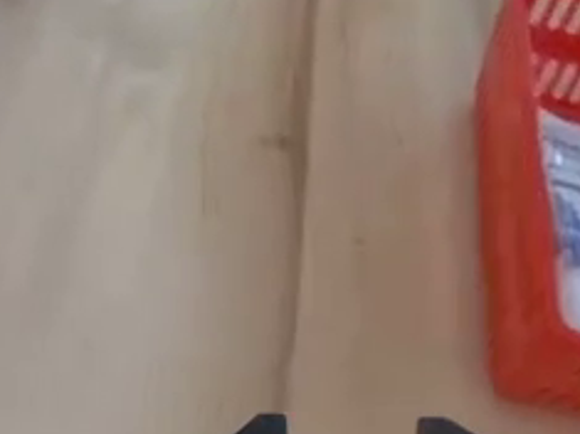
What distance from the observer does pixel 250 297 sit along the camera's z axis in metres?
0.232

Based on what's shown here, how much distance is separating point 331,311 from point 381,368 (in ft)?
0.073

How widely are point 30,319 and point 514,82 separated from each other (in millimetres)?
154

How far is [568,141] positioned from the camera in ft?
0.919

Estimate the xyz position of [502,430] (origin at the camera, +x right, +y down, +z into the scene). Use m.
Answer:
(0.061, 0.061, 0.224)

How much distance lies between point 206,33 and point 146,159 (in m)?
0.063

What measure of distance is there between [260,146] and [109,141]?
1.90 inches

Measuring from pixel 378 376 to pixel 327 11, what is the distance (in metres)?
0.152

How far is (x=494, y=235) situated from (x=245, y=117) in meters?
0.091

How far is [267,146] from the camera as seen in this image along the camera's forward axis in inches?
10.53

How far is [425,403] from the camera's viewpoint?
0.224 m

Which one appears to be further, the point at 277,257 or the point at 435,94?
the point at 435,94

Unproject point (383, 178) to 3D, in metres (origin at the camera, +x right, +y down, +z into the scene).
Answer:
(0.031, -0.012, 0.271)

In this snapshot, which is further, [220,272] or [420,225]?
[420,225]

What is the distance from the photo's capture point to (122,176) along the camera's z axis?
24.8 cm

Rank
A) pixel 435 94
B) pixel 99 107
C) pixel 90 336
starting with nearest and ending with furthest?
pixel 90 336 → pixel 99 107 → pixel 435 94

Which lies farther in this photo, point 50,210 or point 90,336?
point 50,210

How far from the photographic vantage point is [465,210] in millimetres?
270

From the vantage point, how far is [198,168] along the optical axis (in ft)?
0.841

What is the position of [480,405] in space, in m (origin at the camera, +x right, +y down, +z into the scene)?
(0.055, 0.055, 0.227)

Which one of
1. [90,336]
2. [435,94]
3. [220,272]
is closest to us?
[90,336]

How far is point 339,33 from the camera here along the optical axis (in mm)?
309

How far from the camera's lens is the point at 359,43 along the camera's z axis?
308mm
